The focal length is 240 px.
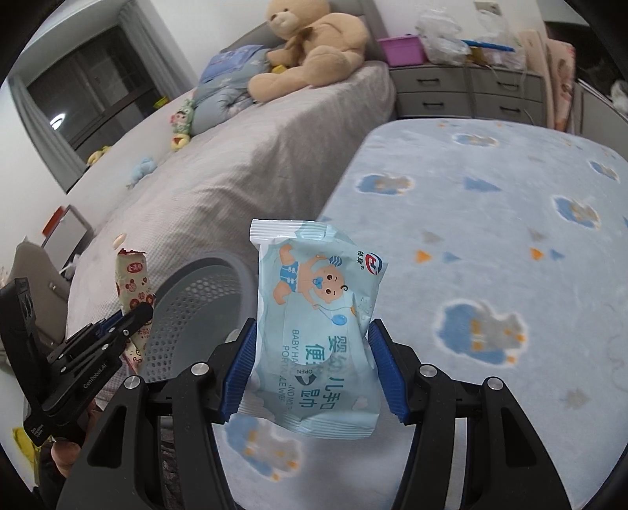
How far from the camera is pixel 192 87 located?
61.87 inches

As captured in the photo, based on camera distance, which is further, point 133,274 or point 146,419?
point 133,274

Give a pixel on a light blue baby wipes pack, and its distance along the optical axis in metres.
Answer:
[318, 334], 0.100 metres

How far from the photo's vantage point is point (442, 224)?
0.240m

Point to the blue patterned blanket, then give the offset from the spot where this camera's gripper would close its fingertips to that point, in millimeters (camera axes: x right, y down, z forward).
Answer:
(491, 235), offset (186, -65, 75)

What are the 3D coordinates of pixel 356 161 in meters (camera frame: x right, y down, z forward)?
(0.073, -0.178, 0.393)

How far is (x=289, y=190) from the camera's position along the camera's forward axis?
0.614 meters

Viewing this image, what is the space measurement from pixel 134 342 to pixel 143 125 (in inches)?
77.52

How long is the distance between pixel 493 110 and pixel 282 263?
1.503 meters

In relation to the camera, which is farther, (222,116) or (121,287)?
(222,116)

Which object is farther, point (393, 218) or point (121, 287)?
point (393, 218)

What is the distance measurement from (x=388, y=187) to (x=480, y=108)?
125.3 cm

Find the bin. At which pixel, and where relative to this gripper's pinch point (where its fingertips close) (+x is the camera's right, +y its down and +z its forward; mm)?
[204,314], offset (-210, 62, 290)

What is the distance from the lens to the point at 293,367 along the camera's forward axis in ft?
0.317

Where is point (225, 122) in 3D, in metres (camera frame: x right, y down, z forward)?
(-0.523, -0.826, 1.175)

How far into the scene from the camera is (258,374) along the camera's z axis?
9.6 cm

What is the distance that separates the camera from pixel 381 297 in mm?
218

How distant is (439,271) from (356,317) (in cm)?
14.6

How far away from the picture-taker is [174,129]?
136.2 centimetres

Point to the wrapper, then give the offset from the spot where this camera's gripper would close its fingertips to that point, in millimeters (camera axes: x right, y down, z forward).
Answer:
(134, 286), offset (-163, -15, 42)

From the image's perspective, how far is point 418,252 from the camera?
0.231m
